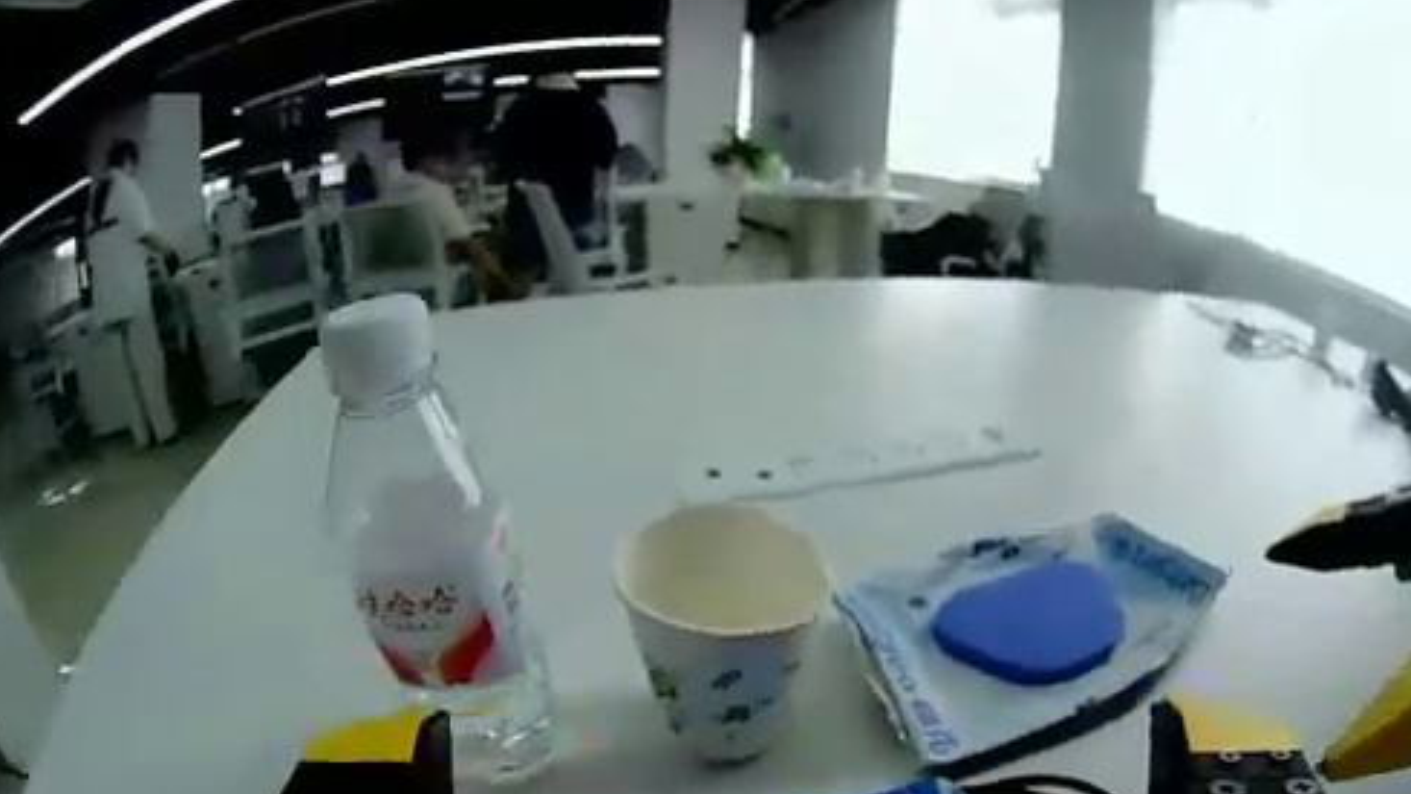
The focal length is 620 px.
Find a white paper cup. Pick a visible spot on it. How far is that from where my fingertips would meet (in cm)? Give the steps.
Where the fingertips would meet: at (772, 692), depth ≈ 12.4 cm
White paper cup: at (725, 590), depth ≈ 23.0 cm
Ahead = object depth - fingertip depth = 23.0 - 12.4 = 10.6 cm
Right of the fingertips ≈ -2.0 cm
Down from the fingertips ≈ 0.1 cm
Total distance = √(ahead² + right² + down²) = √(10.6² + (-2.0)² + 0.1²) = 10.8 cm
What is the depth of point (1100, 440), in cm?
48.9
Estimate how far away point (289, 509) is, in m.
0.339
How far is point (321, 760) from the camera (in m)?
0.068
